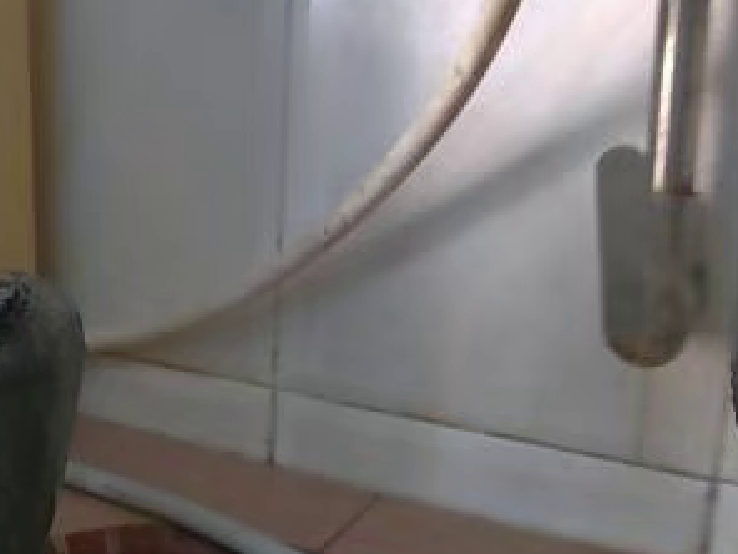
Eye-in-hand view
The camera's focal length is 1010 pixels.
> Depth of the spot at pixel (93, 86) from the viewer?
Estimated at 46.0 centimeters.
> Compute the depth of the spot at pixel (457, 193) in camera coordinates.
40.2 centimeters or so.
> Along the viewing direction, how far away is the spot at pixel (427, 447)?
Roughly 42.6 centimeters.
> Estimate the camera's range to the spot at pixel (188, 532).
The spot at pixel (188, 532) sits about 39.2 centimeters away.
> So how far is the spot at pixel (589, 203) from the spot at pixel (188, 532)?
About 20.0 centimeters, straight-line.
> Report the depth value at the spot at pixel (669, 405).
I'd estimate 38.6 centimeters.
